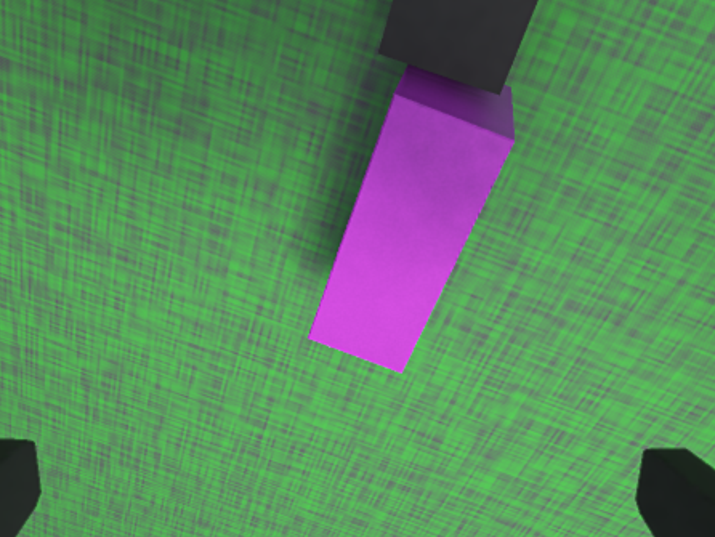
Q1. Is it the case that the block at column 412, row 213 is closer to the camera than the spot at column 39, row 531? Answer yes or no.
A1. yes

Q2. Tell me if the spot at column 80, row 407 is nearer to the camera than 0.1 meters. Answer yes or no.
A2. no

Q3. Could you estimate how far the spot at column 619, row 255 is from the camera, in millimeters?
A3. 224 millimeters

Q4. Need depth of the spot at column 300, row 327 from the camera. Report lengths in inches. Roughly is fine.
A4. 10 inches

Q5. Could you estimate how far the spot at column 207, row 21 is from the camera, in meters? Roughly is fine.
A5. 0.21 meters

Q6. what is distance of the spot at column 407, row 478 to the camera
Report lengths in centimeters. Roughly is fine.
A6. 30 centimeters

